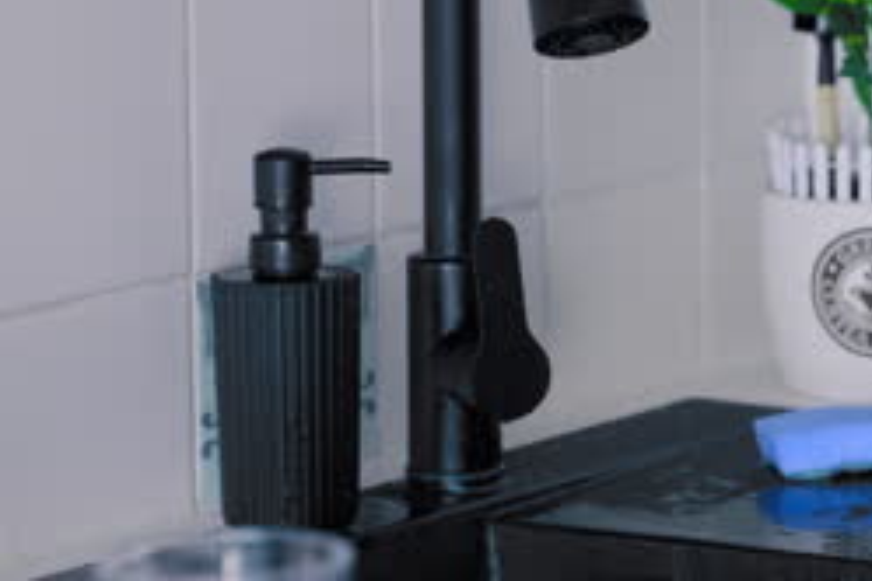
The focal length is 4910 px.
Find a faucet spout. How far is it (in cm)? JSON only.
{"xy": [562, 12], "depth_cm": 232.7}
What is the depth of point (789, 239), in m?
2.789
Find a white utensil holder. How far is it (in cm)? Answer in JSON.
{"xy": [863, 253], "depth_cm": 276.4}
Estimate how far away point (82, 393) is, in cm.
243.2
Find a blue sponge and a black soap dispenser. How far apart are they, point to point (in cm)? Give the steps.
Blue sponge: at (835, 442), depth ≈ 255.0 cm
Black soap dispenser: at (288, 358), depth ≈ 241.1 cm
Difference across the image ≈ 27.3 cm
Depth difference = 255.0 − 241.1 = 13.9 cm
Distance = √(difference across the image² + depth difference²) = √(27.3² + 13.9²) = 30.6 cm
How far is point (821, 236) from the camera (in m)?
2.770
